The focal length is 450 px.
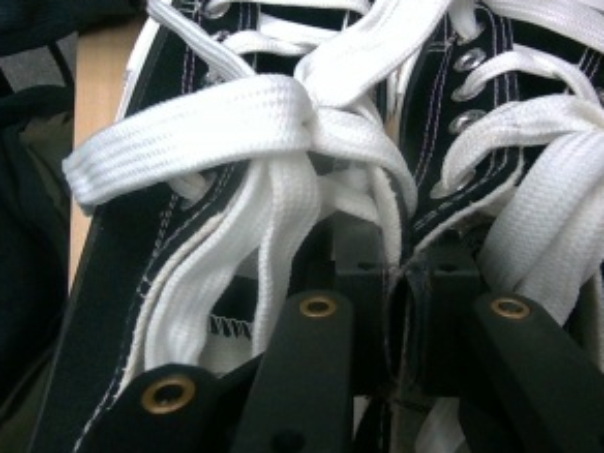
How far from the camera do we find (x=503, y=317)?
66mm

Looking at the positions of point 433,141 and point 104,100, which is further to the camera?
point 104,100

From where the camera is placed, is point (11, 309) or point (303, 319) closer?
point (303, 319)

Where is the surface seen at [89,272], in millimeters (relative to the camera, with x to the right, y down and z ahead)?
(-45, 10, 101)

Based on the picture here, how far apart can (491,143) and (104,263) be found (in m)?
0.085

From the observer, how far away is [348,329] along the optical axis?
0.217 feet

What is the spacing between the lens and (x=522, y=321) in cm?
6.5

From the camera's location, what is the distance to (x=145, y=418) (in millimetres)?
54

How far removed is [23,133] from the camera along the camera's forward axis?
0.425 metres

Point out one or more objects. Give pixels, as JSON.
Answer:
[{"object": "white laces", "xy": [319, 125]}]

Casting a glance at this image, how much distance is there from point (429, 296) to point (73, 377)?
0.075 metres

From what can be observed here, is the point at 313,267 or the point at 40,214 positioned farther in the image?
the point at 40,214

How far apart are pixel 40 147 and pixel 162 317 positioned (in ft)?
1.267

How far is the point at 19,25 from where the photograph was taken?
37.5 centimetres

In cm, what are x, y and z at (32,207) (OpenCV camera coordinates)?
(-22.2, -1.6, 39.3)

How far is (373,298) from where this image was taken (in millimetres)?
77

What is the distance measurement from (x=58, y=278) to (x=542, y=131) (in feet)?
1.263

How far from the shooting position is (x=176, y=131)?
0.253 ft
